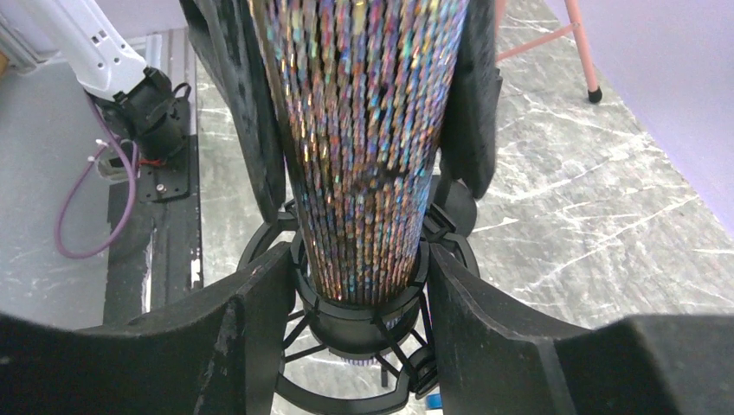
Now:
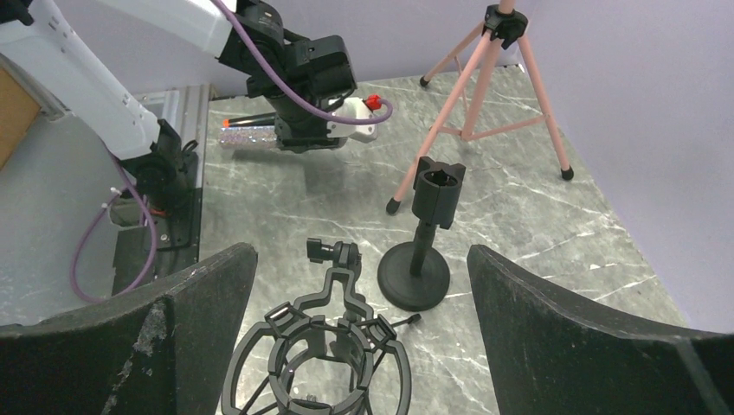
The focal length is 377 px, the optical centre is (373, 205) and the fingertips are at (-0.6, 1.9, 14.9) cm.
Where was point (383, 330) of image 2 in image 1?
[438, 222]
